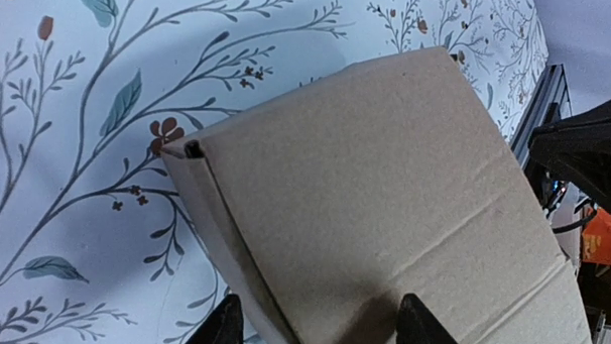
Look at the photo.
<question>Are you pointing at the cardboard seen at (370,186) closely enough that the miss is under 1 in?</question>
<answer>no</answer>
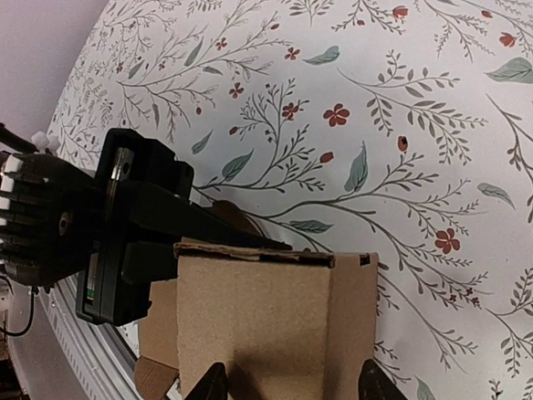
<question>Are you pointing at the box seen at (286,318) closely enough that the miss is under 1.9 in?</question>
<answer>yes</answer>
